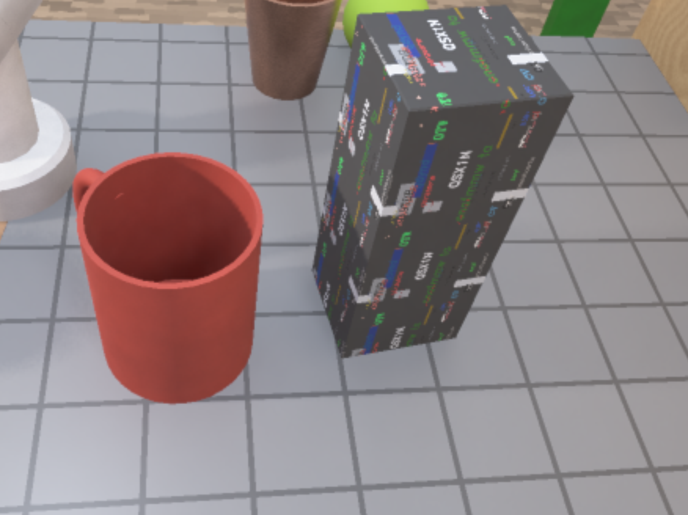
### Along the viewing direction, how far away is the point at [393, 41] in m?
0.305 m

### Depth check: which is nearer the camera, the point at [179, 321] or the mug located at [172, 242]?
The point at [179, 321]

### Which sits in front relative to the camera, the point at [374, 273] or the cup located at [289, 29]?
The point at [374, 273]

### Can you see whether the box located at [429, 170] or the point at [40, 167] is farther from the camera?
The point at [40, 167]

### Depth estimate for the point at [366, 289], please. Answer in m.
0.368 m

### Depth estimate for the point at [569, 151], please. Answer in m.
0.569 m

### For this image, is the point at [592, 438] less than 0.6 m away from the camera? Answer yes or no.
Yes

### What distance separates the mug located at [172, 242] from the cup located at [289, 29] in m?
0.189 m

